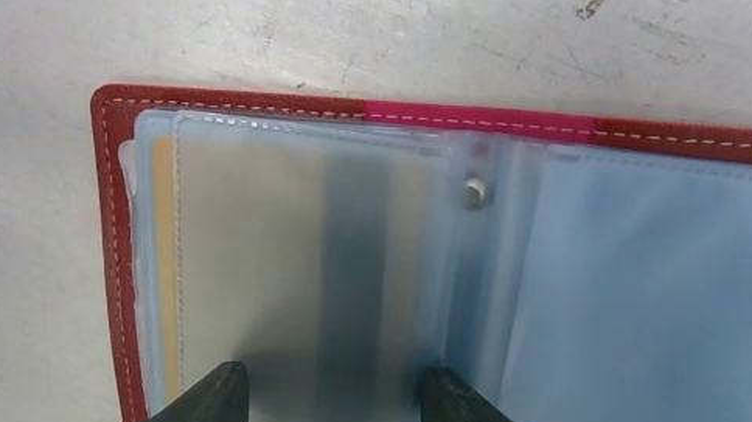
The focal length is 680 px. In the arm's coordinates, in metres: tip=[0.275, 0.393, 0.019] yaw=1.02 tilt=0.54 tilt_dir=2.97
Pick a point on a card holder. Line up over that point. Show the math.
Card holder: at (633, 284)
Going straight down, the gripper lands at: (334, 373)
Error right in the picture ≈ 0.060 m
Error up in the picture ≈ 0.025 m
Picture right, in the arm's axes = (cos(yaw), sin(yaw)) = (cos(1.02), sin(1.02)) = (0.523, 0.852)
Picture up, in the arm's axes = (-sin(yaw), cos(yaw)) = (-0.852, 0.523)
Move = error right * picture right + error up * picture up = 0.060 * (0.523, 0.852) + 0.025 * (-0.852, 0.523) = (0.010, 0.064) m
New position = tip + move = (0.275, 0.393) + (0.010, 0.064) = (0.285, 0.457) m
Distance to move = sqrt(0.010^2 + 0.064^2) = 0.065 m
Lined up before the move (within 0.02 m)? 0.065 >= 0.02, so no
